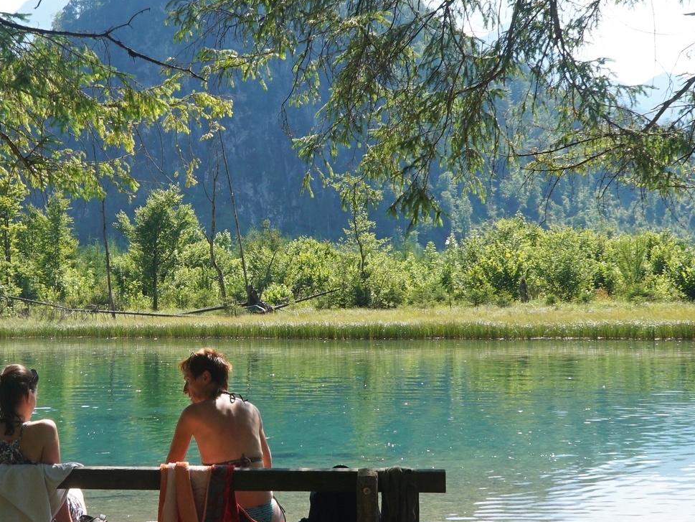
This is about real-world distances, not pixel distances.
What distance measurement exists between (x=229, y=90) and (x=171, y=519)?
377 cm

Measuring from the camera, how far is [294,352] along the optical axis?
40981mm

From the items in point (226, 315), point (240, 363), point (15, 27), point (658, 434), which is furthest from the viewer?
point (226, 315)

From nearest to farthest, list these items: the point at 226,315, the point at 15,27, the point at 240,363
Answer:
the point at 15,27, the point at 240,363, the point at 226,315

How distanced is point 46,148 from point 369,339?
41.4m

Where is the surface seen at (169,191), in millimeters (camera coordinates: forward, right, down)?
(6749, -1167, -453)

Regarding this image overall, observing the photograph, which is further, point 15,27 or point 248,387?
point 248,387

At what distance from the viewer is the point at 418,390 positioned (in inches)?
1077

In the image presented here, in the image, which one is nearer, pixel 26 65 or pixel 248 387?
pixel 26 65

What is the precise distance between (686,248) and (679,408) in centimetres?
5548

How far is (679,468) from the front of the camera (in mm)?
16511

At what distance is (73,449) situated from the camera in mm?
17875

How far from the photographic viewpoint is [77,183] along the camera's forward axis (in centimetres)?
724

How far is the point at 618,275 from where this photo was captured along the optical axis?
242 feet

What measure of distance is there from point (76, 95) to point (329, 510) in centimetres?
329

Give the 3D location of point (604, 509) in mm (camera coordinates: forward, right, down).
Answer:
(13442, 3148, 3085)

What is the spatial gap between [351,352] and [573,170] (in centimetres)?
3444

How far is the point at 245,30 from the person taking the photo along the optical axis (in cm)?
654

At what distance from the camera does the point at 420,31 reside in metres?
6.63

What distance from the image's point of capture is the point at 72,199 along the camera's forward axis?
7.42 metres

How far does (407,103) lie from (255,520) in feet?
9.41

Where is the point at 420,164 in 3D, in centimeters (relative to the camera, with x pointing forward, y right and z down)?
(687, 45, -62)
